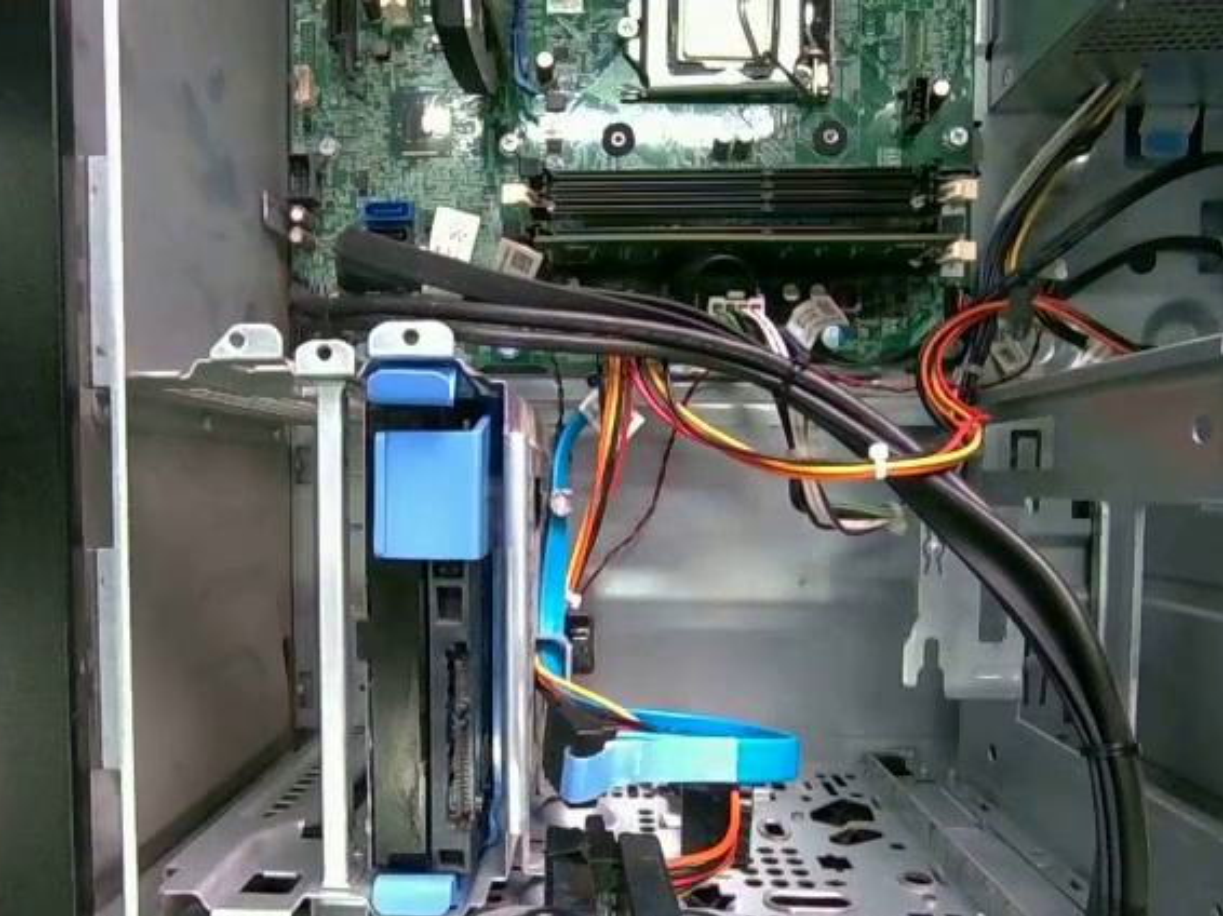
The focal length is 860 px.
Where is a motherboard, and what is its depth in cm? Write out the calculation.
Location: (705, 152)
Edge pixels: (290, 182), (973, 182)
Span in pixels = 973 - 290 = 683 px
True span: about 23.4 cm
Depth = focal length * true span / span in pixels = 860 * 23.4 / 683 = 29.5 cm
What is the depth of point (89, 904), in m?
0.168
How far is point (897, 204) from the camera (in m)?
0.292
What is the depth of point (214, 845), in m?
0.205
